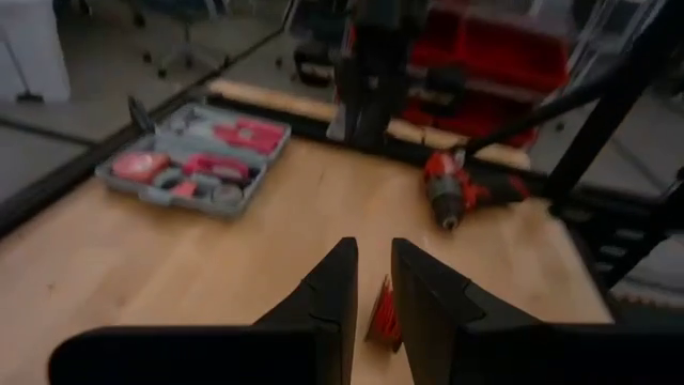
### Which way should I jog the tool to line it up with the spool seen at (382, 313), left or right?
Right.

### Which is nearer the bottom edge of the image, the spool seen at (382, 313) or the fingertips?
The spool seen at (382, 313).

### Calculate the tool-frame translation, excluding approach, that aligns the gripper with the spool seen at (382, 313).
0.028 m to the right and 0.183 m down.

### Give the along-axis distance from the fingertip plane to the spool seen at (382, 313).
Around 0.199 m.

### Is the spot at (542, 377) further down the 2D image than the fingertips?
Yes.

